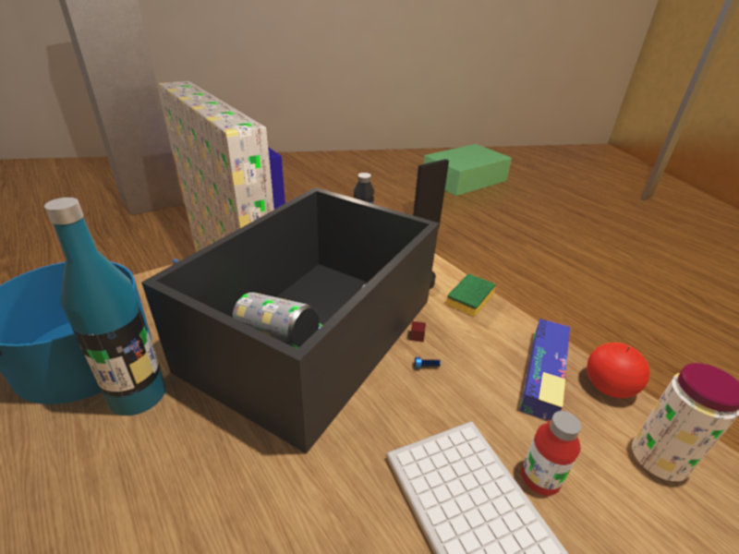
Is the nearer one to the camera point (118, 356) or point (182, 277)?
point (118, 356)

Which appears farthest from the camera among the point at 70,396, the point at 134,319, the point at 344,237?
the point at 344,237

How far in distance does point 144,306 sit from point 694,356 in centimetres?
224.2

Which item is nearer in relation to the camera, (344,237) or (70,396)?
(70,396)

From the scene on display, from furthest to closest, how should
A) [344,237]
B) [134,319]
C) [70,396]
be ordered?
[344,237] > [70,396] > [134,319]

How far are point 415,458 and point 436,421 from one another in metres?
0.080

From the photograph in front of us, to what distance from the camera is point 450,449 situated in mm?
557

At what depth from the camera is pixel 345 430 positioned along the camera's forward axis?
1.936ft

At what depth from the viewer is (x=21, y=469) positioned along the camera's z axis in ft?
1.730

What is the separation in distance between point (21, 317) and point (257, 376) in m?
0.434

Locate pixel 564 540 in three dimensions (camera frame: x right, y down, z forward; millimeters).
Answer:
(219, 295, 484)

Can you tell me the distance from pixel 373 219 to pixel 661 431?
52.4cm

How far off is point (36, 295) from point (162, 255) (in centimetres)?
192.3

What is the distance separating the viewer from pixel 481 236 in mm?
2811

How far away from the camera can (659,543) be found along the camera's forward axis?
0.486 meters

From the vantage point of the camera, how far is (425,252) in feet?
2.362

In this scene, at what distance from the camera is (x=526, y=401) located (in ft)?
2.010

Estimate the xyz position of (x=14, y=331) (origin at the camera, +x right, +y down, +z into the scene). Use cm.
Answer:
(-54.3, 8.4, 66.3)

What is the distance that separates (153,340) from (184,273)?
18.4cm

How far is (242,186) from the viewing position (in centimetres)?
151.5

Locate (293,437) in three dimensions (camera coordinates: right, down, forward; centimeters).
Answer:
(-9.8, 20.5, 55.5)

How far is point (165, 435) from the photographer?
57.3cm

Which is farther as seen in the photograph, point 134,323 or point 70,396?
point 70,396
